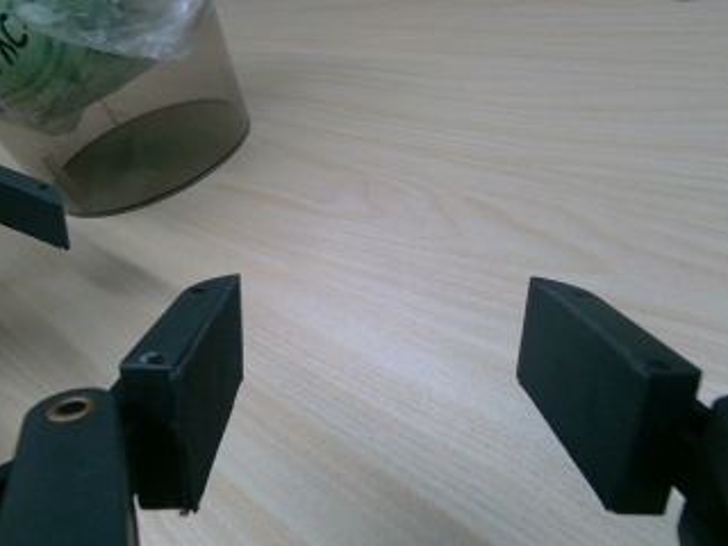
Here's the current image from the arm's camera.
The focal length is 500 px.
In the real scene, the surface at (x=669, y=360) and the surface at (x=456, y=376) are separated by 9.5 centimetres, point to point.
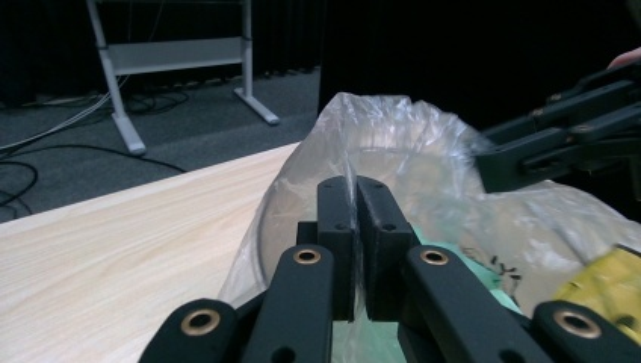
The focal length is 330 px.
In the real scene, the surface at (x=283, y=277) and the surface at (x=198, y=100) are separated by 218.6 centimetres, point to point.
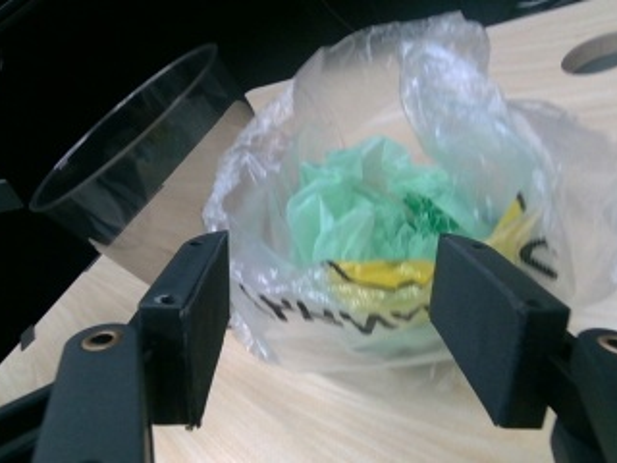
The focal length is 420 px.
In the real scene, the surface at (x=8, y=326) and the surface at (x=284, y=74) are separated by 116.5 centimetres, point to point.
